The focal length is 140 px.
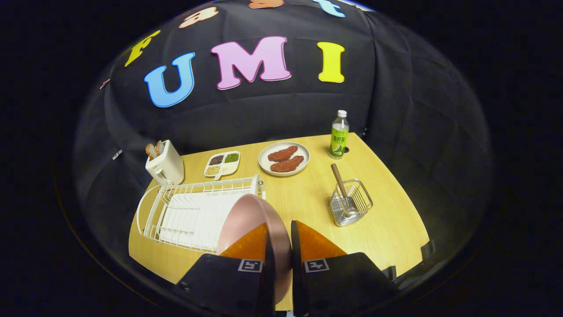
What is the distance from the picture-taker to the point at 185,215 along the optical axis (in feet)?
1.251

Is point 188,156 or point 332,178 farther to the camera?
point 188,156

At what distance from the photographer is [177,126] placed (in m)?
0.585

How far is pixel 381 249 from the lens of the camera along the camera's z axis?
244mm

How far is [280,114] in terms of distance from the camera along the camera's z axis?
0.684 meters

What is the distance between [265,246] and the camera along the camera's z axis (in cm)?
9.0

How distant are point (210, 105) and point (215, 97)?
0.164 feet

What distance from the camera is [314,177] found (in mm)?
483

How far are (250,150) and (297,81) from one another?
44.2 centimetres

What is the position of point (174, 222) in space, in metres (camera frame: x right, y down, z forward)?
(-0.389, 0.235, 0.353)

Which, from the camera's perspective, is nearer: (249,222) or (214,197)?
(249,222)

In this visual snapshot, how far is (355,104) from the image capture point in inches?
28.42

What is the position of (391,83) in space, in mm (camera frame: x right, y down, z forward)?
(625, -543, 530)

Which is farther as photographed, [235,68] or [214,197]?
[235,68]

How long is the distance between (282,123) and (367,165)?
0.472m

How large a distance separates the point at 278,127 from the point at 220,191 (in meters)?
0.472

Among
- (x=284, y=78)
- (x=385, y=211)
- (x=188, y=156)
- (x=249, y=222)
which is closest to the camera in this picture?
(x=249, y=222)

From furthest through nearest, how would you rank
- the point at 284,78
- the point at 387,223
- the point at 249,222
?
the point at 284,78 → the point at 387,223 → the point at 249,222

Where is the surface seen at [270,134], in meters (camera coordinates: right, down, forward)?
(-0.079, -0.183, 0.751)

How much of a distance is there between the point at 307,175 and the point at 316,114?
1.430ft

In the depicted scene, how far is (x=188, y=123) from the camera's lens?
23.29 inches

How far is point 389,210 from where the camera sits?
0.337m

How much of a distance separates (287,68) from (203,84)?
1.310 ft
